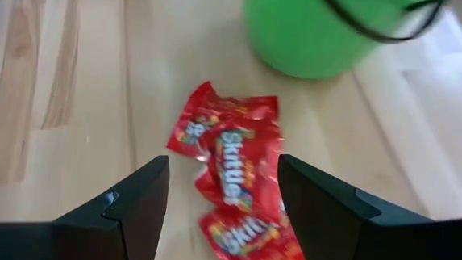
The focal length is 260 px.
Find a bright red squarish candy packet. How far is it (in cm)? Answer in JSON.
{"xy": [237, 181], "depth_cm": 18.9}
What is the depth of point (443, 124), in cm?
21.6
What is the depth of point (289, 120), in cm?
23.0
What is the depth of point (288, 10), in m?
0.153
